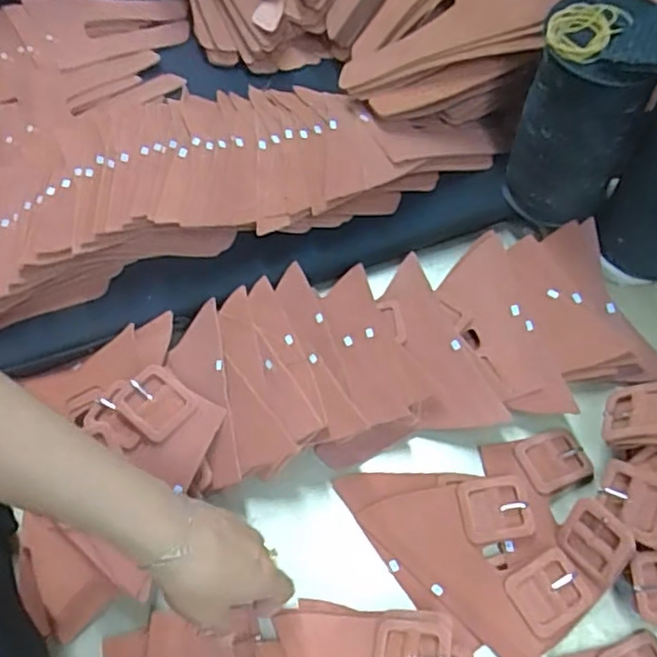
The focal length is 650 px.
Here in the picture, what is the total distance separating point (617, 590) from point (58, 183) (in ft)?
1.848

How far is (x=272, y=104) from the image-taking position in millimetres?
638

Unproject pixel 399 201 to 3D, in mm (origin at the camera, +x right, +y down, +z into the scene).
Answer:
(66, -118, 607)

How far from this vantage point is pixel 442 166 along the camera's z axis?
60.0 centimetres

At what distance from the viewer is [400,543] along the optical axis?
490mm

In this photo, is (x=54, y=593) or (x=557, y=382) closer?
(x=54, y=593)

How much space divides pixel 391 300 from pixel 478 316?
0.251ft

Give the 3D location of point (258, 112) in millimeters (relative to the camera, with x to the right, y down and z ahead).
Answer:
(-67, -207, 630)

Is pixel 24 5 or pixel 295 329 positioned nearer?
pixel 295 329

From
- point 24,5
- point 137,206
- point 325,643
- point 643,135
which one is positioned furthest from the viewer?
point 24,5

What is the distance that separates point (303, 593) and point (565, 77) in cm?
42.5

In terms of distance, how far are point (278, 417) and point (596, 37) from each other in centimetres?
36.0

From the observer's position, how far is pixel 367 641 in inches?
17.19

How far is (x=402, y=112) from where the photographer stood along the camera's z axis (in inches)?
23.62

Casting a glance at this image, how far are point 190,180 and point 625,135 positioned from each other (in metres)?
0.354

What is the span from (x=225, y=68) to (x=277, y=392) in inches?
15.63

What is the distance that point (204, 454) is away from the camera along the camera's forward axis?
0.485 metres

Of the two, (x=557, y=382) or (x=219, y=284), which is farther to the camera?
(x=219, y=284)

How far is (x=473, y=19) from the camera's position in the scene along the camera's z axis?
55.5 centimetres

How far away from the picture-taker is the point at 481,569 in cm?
46.9

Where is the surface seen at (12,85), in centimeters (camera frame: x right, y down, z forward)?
(-33.7, -25.8, 71.2)

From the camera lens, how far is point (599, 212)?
0.571 metres

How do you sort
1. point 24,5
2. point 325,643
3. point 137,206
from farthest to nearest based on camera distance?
point 24,5 > point 137,206 > point 325,643
